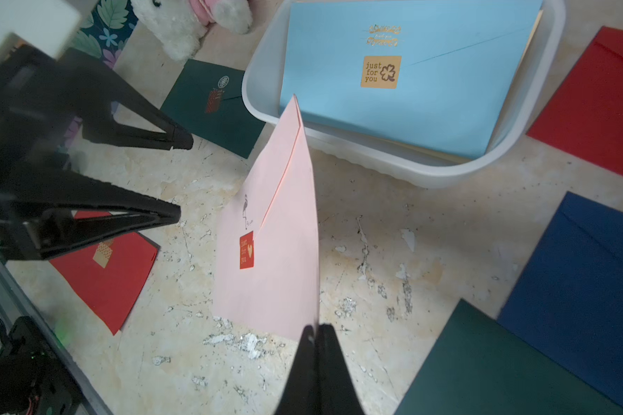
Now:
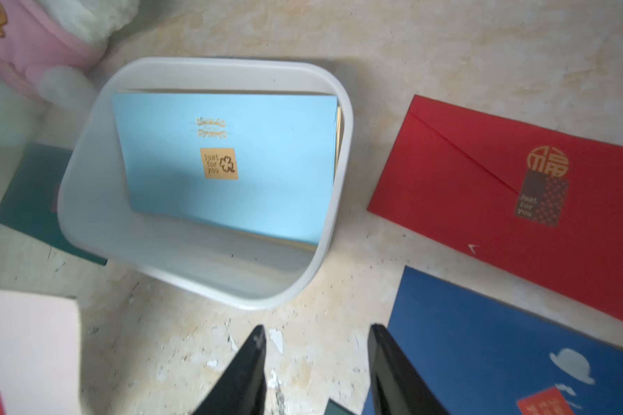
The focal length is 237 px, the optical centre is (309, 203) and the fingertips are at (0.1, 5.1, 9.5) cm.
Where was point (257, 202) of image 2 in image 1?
[411, 111]
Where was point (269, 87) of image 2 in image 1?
out of view
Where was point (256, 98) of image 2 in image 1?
[442, 2]
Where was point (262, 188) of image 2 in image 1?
[420, 97]
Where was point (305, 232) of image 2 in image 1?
[457, 143]
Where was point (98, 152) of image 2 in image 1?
[267, 59]
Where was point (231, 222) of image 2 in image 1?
[379, 129]
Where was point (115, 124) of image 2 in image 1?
[286, 34]
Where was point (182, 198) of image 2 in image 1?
[332, 104]
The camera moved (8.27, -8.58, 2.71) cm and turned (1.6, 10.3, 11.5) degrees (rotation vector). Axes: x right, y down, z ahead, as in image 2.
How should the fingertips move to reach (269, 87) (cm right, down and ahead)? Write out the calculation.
In image 1: out of view, so can't triangulate
Depth by eye ≈ 19.5 cm
Right of the camera ≈ -3.3 cm
Down from the camera ≈ -9.0 cm
Offset = (right, down, depth) - fingertips = (-3.3, -9.0, 19.5) - (0.1, 5.1, 9.5) = (-3.4, -14.1, 10.0) cm
Would the fingertips close on that exact spot? no
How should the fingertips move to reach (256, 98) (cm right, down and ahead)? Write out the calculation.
In image 1: (442, 2)
Lens distortion: small
Without the rotation = (442, 2) rotated by (-1.6, -10.3, -11.5) degrees = (351, 9)
Disparity in x = 351 - 256 = 95 px
Pixels from centre = 351 - 309 = 42 px
Depth = (focal length · move right - pixels from centre · move ahead) / disparity = (237 · 8.27 - 42 · 2.71) / 95 = (1959.99 - 113.82) / 95 = 1846.17 / 95 = 19.4 cm
Right of the camera ≈ -4.4 cm
Down from the camera ≈ -8.1 cm
Offset = (right, down, depth) - fingertips = (-4.4, -8.1, 19.4) - (0.1, 5.1, 9.5) = (-4.5, -13.2, 9.9) cm
Would the fingertips close on that exact spot? no
